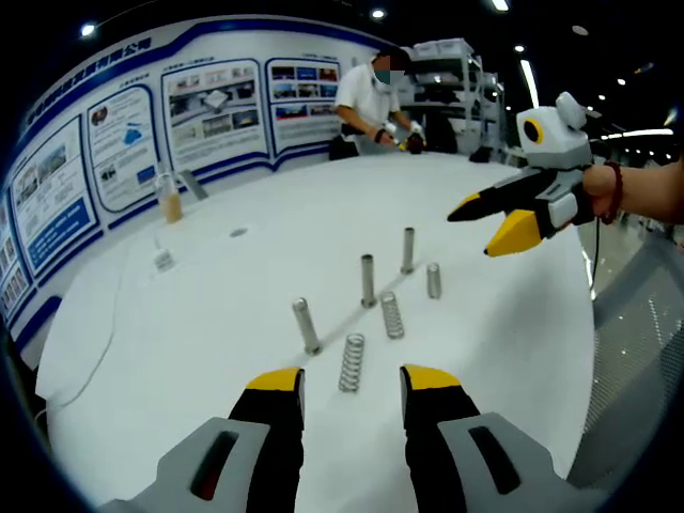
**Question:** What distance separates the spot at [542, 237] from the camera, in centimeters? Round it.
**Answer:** 12

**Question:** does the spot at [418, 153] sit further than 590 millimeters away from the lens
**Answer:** Yep.

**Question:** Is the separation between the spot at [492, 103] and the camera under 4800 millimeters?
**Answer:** Yep.

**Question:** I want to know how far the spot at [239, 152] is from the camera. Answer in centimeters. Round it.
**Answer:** 179

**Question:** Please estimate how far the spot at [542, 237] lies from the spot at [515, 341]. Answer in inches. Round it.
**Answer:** 4

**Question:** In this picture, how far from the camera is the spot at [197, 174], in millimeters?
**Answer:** 1590

